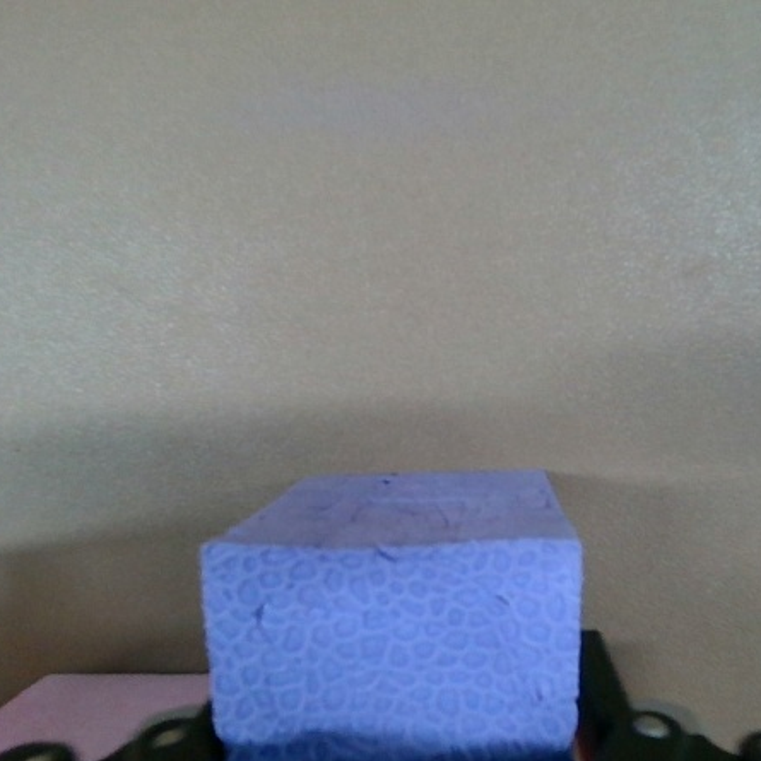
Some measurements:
**The purple block at pixel column 392, row 635, left or right of the fingertips, and how much? Use millimetres. Count left as positive.**
+2

**My hand camera: how far up or down to the purple block at pixel column 392, row 635 from my aim? Use millimetres. Count down as positive.**
-33

